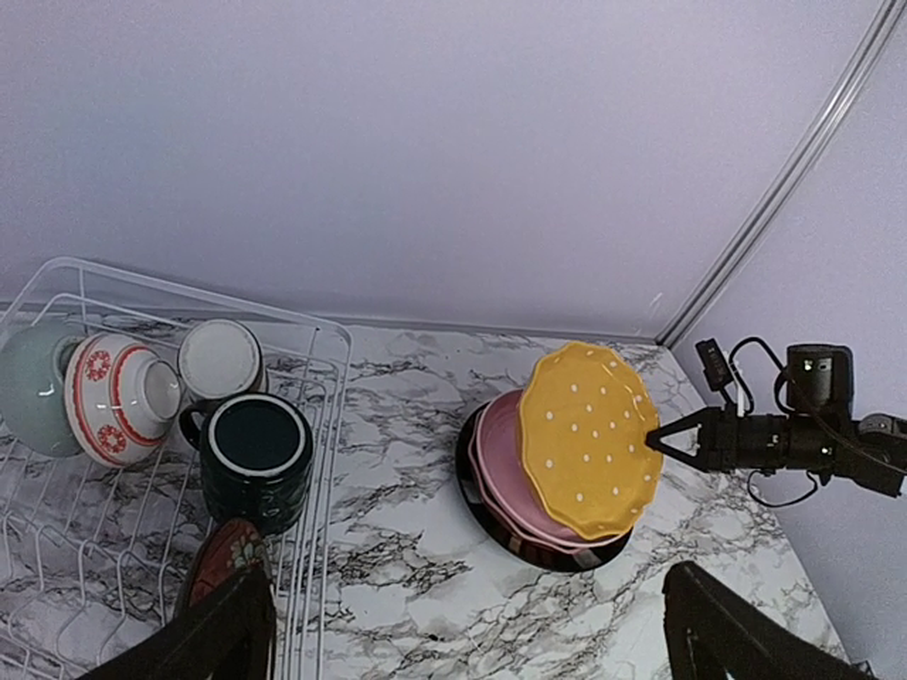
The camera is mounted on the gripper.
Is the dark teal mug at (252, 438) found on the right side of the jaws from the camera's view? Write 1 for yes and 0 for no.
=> 0
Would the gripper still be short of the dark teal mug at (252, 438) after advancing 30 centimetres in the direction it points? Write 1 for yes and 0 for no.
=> 0
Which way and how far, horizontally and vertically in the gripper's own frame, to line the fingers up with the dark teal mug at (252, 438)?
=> 14.6 centimetres to the left; 9.4 centimetres down
